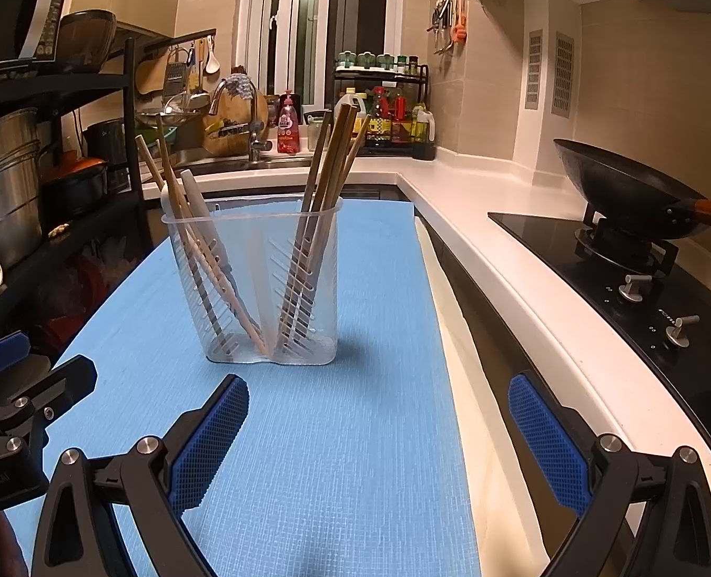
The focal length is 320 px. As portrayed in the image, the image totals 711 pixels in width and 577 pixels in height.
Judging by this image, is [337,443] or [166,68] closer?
[337,443]

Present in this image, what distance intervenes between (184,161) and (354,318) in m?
1.37

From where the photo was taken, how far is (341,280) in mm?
441

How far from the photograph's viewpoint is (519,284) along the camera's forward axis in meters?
0.34

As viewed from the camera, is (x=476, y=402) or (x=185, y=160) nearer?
(x=476, y=402)

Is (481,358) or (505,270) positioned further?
(505,270)

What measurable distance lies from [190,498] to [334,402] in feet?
0.69

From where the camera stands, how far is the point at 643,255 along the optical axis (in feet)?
1.25

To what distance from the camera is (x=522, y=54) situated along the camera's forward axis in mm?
770

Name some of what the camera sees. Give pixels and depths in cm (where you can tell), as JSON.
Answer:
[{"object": "blue mat", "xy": [356, 416], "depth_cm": 25.4}, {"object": "gas hob", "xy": [640, 281], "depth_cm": 26.8}, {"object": "clear slotted plastic utensil holder", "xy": [254, 281]}, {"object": "black wok", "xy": [635, 196], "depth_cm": 29.6}, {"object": "white spoon", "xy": [201, 212], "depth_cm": 25.0}]

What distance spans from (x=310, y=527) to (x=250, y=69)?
167.2cm

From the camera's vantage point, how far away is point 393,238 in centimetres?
56.8

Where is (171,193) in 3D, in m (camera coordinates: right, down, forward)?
(-0.147, -0.075, 0.219)

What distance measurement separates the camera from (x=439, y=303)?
40.5 cm

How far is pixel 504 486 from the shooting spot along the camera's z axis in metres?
0.19

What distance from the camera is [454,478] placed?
19.8cm

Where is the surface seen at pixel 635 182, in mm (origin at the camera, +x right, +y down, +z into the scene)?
(355, -138, 281)

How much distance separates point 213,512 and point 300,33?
1.68 meters
